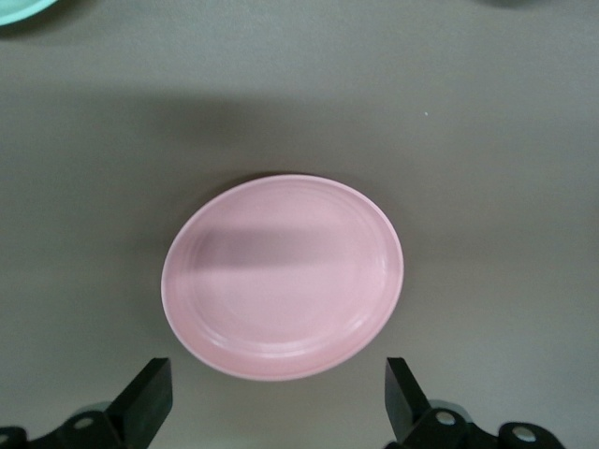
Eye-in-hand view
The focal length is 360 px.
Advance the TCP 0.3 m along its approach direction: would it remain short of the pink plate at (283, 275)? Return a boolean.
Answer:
false
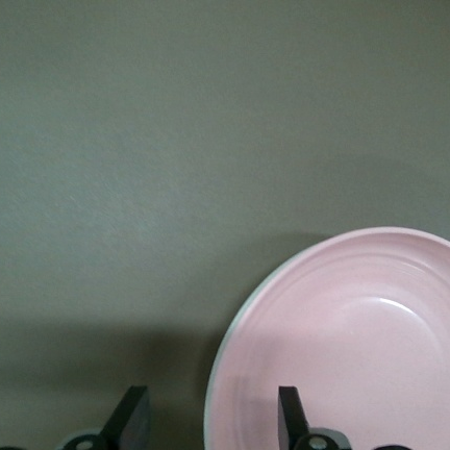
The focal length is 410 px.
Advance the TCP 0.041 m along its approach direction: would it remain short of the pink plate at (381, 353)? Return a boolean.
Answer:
true
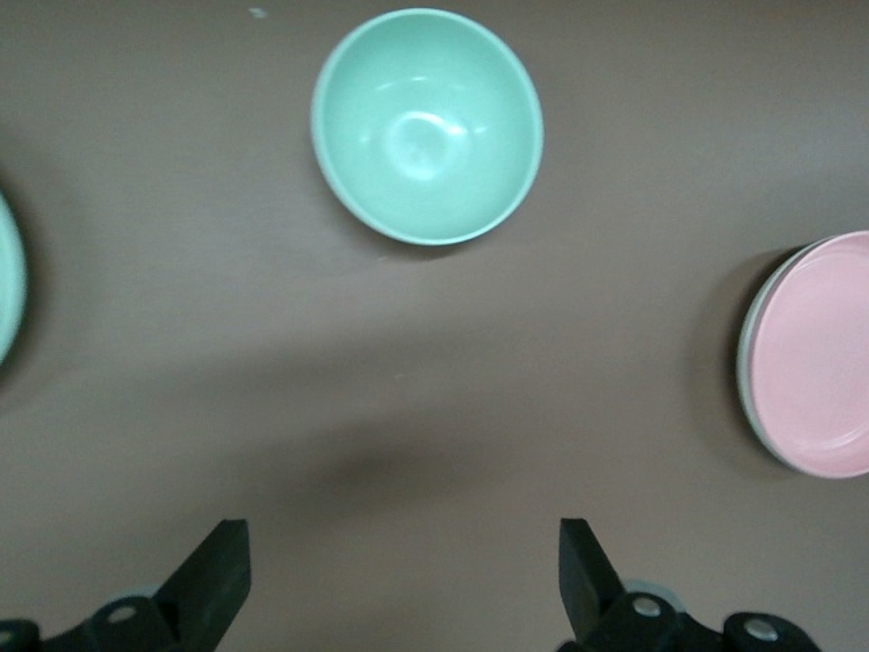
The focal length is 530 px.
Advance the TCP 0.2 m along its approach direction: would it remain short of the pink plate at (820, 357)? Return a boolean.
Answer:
true
